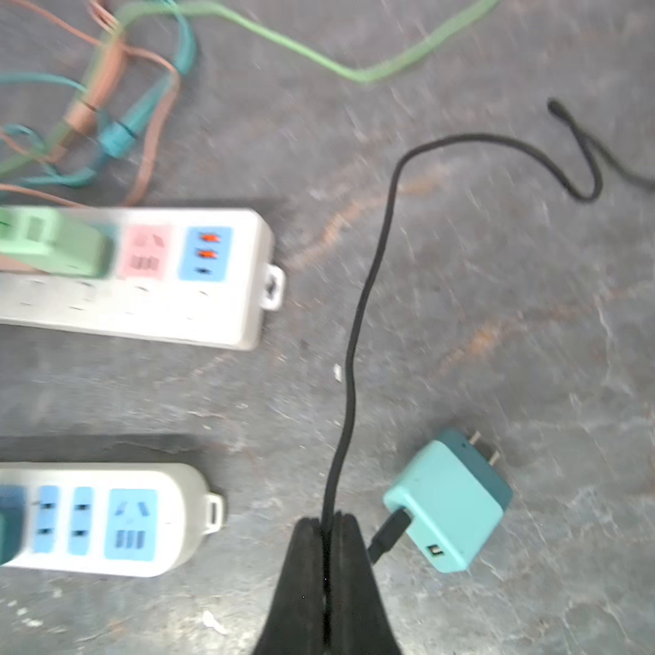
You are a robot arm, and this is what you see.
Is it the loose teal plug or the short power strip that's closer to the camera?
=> Depth-wise, of the loose teal plug and the short power strip, the nearer is the loose teal plug.
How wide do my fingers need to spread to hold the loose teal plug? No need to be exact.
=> A grasp on the loose teal plug requires a jaw opening of about 5 cm.
